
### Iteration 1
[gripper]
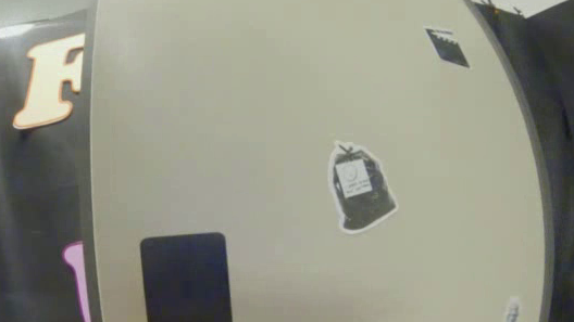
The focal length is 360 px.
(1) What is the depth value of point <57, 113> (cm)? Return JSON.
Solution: {"value_cm": 76.8}
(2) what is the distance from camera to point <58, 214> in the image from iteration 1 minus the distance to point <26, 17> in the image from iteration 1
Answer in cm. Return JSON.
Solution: {"value_cm": -16.6}
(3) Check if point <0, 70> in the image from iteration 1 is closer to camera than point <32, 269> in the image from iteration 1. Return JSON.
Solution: {"value": false}

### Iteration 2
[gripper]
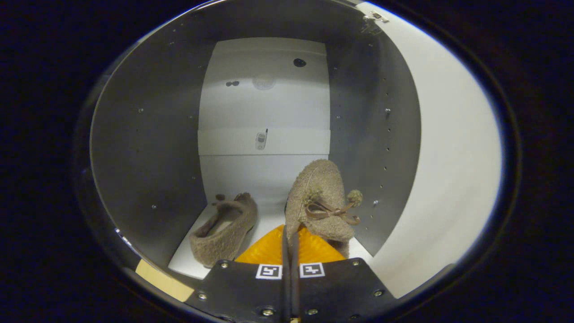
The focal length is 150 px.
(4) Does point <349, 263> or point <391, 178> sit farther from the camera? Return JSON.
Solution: {"value": "point <391, 178>"}
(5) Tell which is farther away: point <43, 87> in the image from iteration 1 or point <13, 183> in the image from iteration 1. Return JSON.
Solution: {"value": "point <43, 87> in the image from iteration 1"}

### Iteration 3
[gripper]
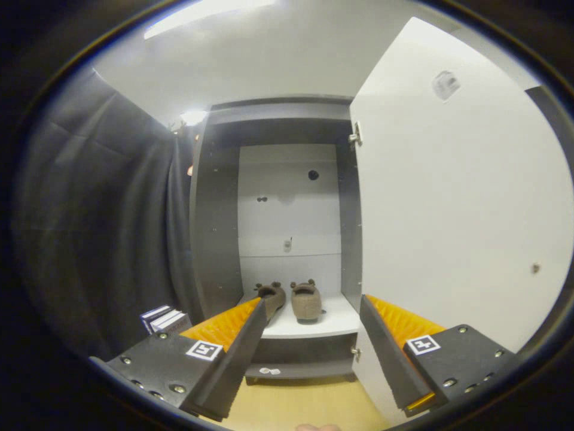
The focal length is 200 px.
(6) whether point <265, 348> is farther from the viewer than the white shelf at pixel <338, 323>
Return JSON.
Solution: {"value": true}
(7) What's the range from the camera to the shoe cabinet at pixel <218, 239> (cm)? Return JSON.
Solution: {"value_cm": 46.8}
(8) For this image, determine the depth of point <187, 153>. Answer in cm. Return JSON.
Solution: {"value_cm": 100.3}

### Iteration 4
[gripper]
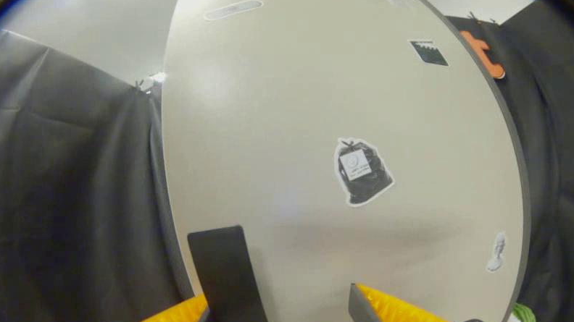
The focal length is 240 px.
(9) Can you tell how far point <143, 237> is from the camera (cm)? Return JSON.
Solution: {"value_cm": 67.4}
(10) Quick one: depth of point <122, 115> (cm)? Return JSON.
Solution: {"value_cm": 77.7}
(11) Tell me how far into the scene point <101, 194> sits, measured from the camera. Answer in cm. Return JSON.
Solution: {"value_cm": 59.6}
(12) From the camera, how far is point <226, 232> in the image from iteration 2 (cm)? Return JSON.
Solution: {"value_cm": 17.0}
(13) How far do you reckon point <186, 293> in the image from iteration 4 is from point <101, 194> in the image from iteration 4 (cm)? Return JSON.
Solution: {"value_cm": 50.1}
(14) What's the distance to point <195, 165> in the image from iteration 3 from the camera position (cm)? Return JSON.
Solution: {"value_cm": 34.5}
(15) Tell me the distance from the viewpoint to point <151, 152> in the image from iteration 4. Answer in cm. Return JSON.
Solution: {"value_cm": 84.8}
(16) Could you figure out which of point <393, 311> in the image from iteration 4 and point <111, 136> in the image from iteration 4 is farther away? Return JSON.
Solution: {"value": "point <111, 136> in the image from iteration 4"}
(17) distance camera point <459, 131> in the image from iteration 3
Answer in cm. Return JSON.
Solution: {"value_cm": 11.4}
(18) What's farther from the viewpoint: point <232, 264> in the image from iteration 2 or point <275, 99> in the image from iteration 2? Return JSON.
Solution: {"value": "point <275, 99> in the image from iteration 2"}
